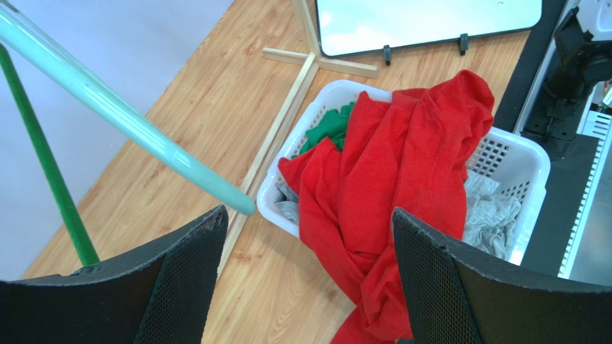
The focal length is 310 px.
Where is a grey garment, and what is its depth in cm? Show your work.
Location: (494, 208)
Opposite edges: (467, 211), (515, 220)
Apparent size = √((515 − 467)² + (220 − 211)²) = 49 px
Actual size ≈ 6.4 cm
Depth = focal length × actual size / apparent size = 310 × 6.4 / 49 = 40.5 cm
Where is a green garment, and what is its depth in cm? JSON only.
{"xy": [330, 129], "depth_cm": 48.0}
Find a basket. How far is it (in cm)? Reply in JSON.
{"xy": [508, 158], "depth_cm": 44.3}
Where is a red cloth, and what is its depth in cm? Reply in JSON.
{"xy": [415, 135], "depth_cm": 40.8}
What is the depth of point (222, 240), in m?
0.14
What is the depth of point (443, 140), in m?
0.40
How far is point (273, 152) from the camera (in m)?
0.59
